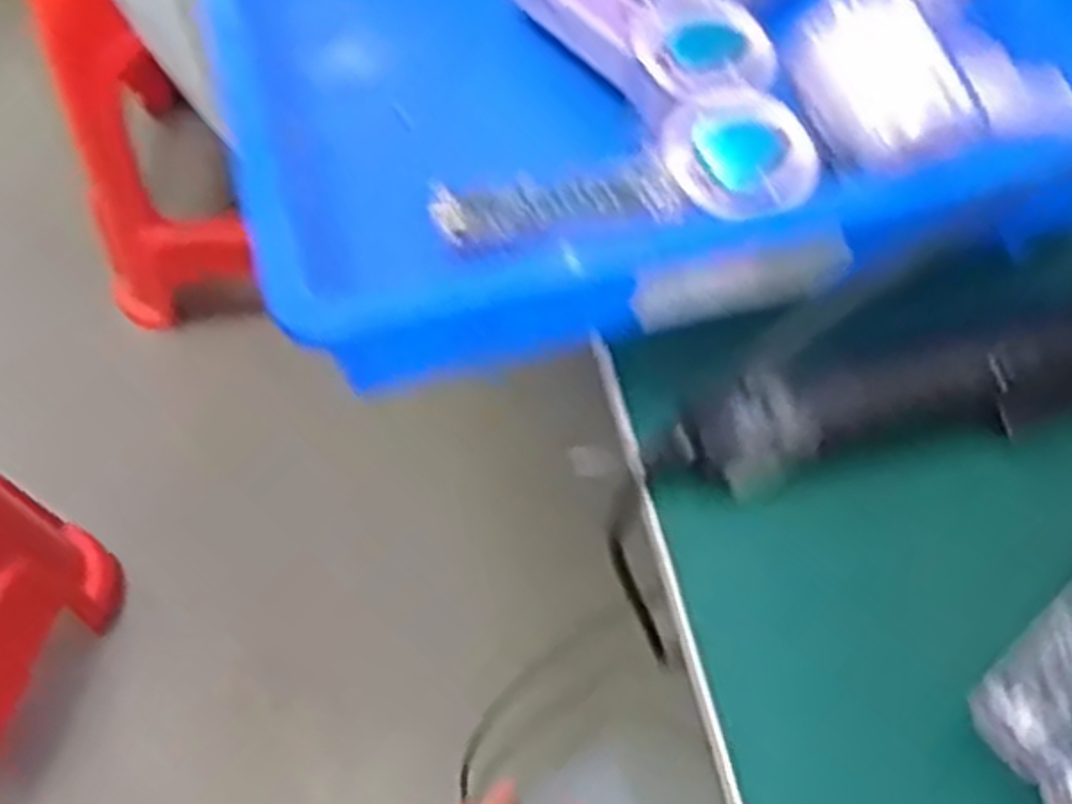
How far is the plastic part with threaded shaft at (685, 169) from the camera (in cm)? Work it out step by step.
Edges: (428, 215), (809, 140)
Real span ~ 15.2 cm
Span in pixels = sqrt((809 - 428)**2 + (215 - 140)**2) = 388 px
Focal length ~ 1170 px
Distance from the camera = focal length * real span / span in pixels = 1170 * 15.2 / 388 = 45.8 cm
